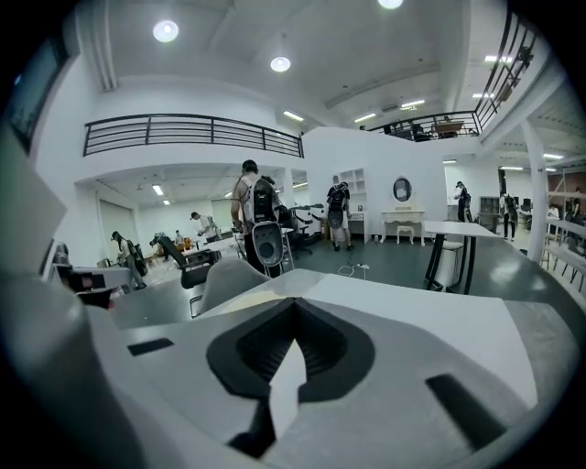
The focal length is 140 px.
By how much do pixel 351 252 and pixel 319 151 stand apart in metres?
3.314

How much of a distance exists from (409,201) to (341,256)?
2.145 metres

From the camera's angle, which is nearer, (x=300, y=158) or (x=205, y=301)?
(x=205, y=301)

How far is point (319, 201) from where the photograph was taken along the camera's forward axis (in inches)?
179.08

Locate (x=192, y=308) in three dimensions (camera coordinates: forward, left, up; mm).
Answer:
(1482, 1372, -1081)

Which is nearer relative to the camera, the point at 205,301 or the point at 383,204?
the point at 205,301

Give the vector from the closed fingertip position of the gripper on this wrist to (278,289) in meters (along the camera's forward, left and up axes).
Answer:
(0.474, 0.061, -0.213)

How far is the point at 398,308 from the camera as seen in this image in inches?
13.36

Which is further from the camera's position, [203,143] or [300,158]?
[300,158]

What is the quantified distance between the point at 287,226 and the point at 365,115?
25.268 ft

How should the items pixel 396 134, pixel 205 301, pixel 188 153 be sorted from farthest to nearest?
1. pixel 396 134
2. pixel 188 153
3. pixel 205 301

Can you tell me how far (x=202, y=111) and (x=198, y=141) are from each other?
96.5cm

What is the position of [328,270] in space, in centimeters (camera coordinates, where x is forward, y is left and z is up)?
(220.5, -56.2, -69.7)

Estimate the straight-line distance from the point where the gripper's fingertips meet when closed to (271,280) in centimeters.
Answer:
59.8

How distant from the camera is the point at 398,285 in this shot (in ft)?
4.793

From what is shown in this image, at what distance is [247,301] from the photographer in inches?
19.20

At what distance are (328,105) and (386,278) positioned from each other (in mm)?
7857

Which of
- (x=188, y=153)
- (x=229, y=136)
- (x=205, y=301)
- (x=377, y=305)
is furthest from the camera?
(x=229, y=136)

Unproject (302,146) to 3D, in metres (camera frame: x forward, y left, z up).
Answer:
(4.637, -0.306, 3.004)

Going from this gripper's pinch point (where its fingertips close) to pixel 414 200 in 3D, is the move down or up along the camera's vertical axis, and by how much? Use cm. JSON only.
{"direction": "up", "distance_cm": 71.3}

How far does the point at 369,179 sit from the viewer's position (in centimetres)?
325.7

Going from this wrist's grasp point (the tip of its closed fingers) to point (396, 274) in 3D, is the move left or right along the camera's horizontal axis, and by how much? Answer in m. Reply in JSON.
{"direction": "right", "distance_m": 1.494}

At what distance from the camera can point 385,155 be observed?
9.367 feet

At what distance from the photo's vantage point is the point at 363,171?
321.8 cm

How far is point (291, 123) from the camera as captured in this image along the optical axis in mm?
6133

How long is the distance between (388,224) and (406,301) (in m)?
3.356

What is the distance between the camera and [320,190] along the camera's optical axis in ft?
14.563
